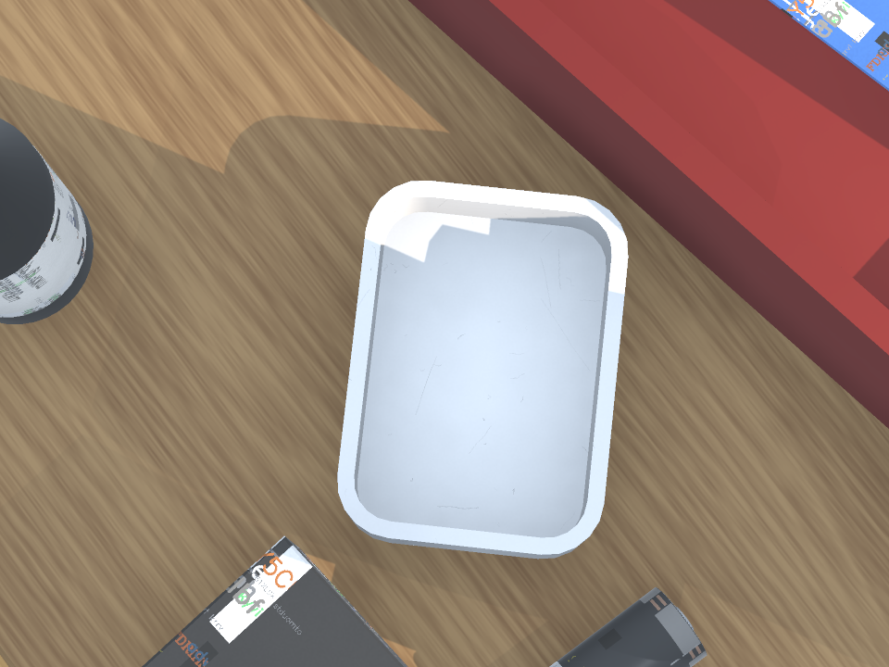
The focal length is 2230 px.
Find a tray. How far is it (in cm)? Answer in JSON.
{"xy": [483, 370], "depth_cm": 70.9}
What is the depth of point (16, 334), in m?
0.714
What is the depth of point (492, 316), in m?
0.712
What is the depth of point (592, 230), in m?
0.708
